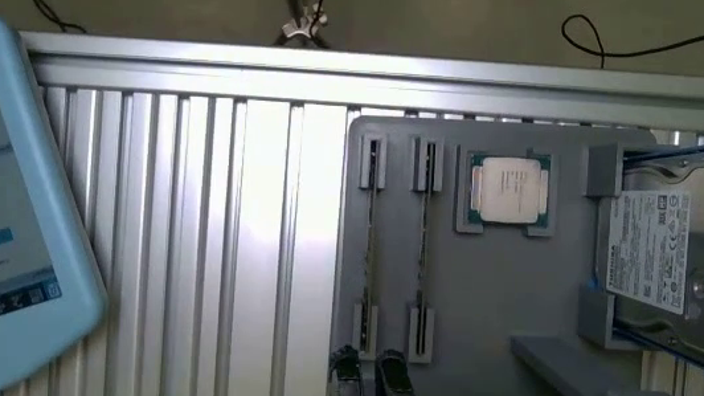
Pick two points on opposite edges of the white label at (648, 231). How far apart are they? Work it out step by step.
Physical size ≈ 6.0 cm
Opposite edges: (644, 302), (651, 191)
Size in the image = sqrt((651 - 644)^2 + (302 - 191)^2) = 111 px
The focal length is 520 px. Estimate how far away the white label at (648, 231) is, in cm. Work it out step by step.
Distance = focal length * physical size / size in the image = 520 * 6.0 / 111 = 28.1 cm
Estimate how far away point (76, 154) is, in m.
0.361
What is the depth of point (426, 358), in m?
0.329
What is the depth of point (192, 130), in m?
0.361
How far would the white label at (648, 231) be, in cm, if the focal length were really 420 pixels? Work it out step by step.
Distance = focal length * physical size / size in the image = 420 * 6.0 / 111 = 22.7 cm
